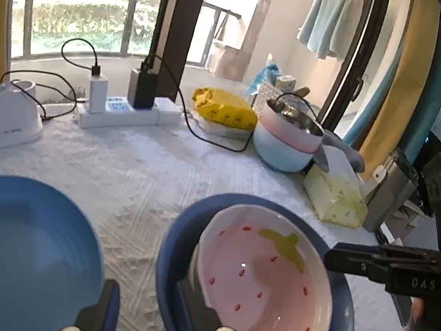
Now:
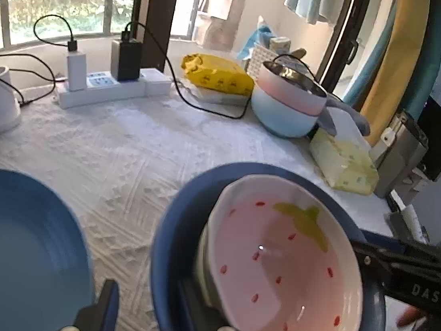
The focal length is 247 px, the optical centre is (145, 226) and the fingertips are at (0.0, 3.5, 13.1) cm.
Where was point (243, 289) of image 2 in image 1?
[228, 299]
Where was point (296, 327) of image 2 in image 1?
out of view
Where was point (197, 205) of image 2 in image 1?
[193, 226]
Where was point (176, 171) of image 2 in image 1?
[179, 196]
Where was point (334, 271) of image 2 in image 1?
[309, 290]
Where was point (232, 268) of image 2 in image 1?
[219, 280]
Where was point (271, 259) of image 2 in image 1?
[253, 276]
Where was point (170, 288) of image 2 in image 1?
[169, 295]
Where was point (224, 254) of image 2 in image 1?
[212, 268]
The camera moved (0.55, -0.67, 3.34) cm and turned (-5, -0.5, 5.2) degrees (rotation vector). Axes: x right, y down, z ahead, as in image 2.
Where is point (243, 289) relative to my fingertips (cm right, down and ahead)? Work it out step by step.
In image 1: (228, 299)
Lens distortion: large, but it has little effect on this depth
Corrected for the turn = (228, 299) rotated by (5, 0.5, -5.2) degrees = (234, 269)
Parallax in y = 269 - 289 = -20 px
Pixels from centre = 269 - 226 = 43 px
Depth = (focal length * move down - pixels from centre * move ahead) / parallax = (247 * (-0.67) - 43 * 3.34) / (-20) = (-165.49 - 143.62) / (-20) = -309.11 / (-20) = 15.5 cm
Right of the camera: about 6.7 cm
Down from the camera: about 4.2 cm
Offset = (right, down, depth) - fingertips = (6.7, 4.2, 15.5) - (0.0, 3.5, 13.1) = (6.7, 0.7, 2.4) cm
If I closed now, would that point be between the fingertips? no
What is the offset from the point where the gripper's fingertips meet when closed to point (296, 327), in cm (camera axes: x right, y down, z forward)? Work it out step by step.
In image 1: out of view, so can't triangulate
Estimated depth: about 13.2 cm
Right of the camera: about 10.1 cm
Down from the camera: about 6.8 cm
Offset = (right, down, depth) - fingertips = (10.1, 6.8, 13.2) - (0.0, 3.5, 13.1) = (10.1, 3.3, 0.1) cm
If I closed now, would that point be between the fingertips? no
